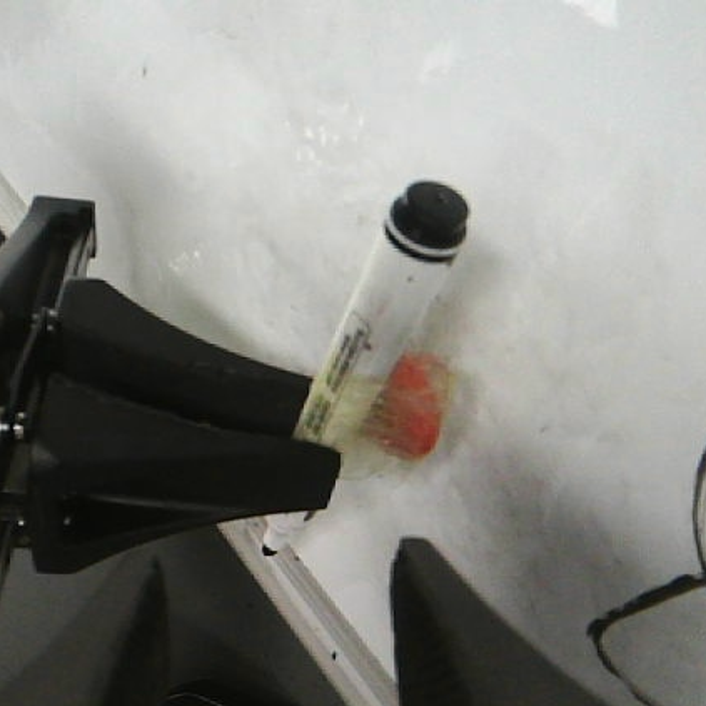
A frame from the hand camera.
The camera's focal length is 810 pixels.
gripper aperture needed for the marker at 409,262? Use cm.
Around 1.6 cm
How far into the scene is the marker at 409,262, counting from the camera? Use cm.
Around 16.4 cm
